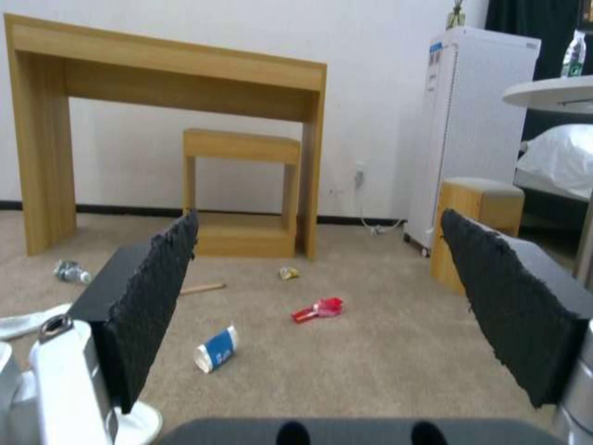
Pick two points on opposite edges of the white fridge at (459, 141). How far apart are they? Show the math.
Real size ≈ 59.6 cm
Opposite edges: (420, 134), (518, 152)
Size in pixels = sqrt((518 - 420)^2 + (152 - 134)^2) = 100 px
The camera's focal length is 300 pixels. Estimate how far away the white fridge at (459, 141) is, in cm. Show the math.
Distance from the camera = focal length * real size / size in pixels = 300 * 59.6 / 100 = 178.8 cm
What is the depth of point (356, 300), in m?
1.327
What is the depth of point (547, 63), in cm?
248.9
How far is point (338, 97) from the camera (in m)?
2.183
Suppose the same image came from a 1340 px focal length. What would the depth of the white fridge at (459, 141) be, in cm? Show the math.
Distance from the camera = focal length * real size / size in pixels = 1340 * 59.6 / 100 = 798.6 cm
